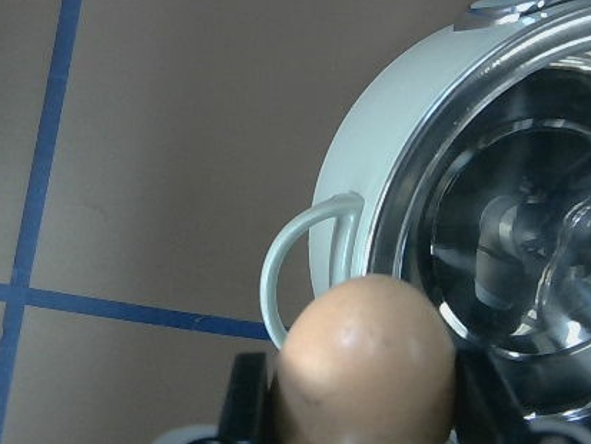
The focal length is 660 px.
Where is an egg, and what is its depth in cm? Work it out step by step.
Position in the image: (364, 380)
Edge pixels: (272, 384), (454, 384)
Apparent span = 454 - 272 = 182 px
Actual span: about 3.9 cm
Depth = focal length * actual span / apparent span = 660 * 3.9 / 182 = 14.1 cm
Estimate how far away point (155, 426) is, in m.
0.382
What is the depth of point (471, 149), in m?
0.354
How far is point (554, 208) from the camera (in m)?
0.367
